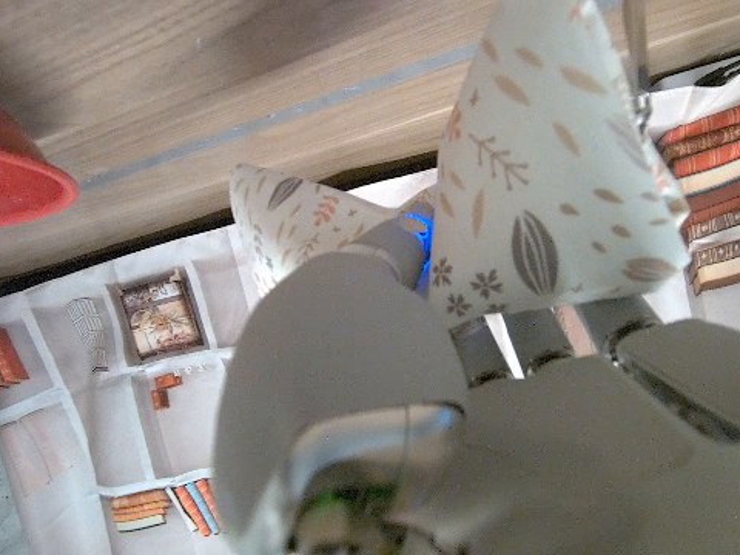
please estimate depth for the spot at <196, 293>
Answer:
61.2 cm
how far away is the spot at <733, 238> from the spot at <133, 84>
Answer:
61.7 cm
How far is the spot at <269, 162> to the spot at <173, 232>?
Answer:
29.7 cm
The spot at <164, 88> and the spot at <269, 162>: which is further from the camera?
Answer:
the spot at <269, 162>
